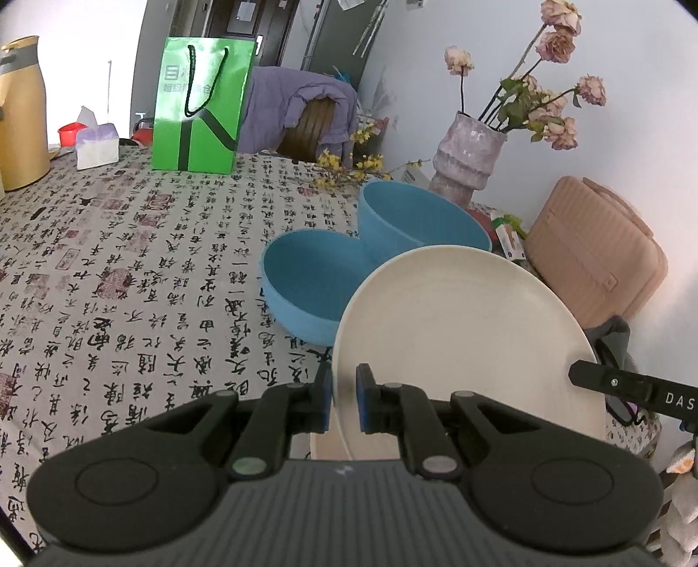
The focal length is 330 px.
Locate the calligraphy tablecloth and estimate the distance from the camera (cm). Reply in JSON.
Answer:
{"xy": [131, 271], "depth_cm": 35.8}

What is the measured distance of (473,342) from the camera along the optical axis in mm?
216

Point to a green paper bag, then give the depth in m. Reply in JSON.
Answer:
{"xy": [201, 105], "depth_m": 0.517}

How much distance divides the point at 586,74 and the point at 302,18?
14.930 ft

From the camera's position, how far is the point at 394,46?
81.83 inches

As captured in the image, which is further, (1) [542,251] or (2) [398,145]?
(2) [398,145]

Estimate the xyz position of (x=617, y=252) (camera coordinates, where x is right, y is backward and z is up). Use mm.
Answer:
(524, -463, 74)

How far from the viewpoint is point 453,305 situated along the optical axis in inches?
8.68

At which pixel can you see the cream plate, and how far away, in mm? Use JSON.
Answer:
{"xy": [463, 323], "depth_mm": 219}

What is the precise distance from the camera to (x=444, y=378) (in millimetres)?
200

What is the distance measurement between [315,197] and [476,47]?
132.2 centimetres

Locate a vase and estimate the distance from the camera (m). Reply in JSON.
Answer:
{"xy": [469, 153], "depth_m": 0.646}

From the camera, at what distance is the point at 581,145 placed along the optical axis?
2.316 feet

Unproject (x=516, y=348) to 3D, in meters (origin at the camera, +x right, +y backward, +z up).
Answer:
(0.128, -0.218, -0.044)

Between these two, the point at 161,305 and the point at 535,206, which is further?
the point at 535,206

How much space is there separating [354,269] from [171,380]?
0.835 feet

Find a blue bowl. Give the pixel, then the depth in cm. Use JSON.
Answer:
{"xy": [306, 284], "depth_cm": 40.4}

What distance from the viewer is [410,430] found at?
0.236 feet

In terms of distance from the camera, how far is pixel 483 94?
1.165m

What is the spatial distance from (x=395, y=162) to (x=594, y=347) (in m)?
1.728

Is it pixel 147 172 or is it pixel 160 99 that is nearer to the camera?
pixel 160 99

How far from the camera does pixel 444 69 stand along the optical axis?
144.5cm
